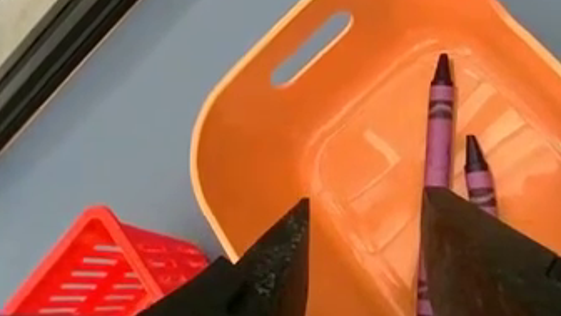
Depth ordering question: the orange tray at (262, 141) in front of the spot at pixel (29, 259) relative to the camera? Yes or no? Yes
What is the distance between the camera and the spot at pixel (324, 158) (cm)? Approx. 20.8 cm
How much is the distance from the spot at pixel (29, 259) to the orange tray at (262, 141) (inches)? Approx. 6.5 in
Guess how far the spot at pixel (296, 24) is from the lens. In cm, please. Approx. 16.0 cm
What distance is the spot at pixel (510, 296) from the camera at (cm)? Approx. 6.7 cm
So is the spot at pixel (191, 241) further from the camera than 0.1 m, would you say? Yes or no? Yes
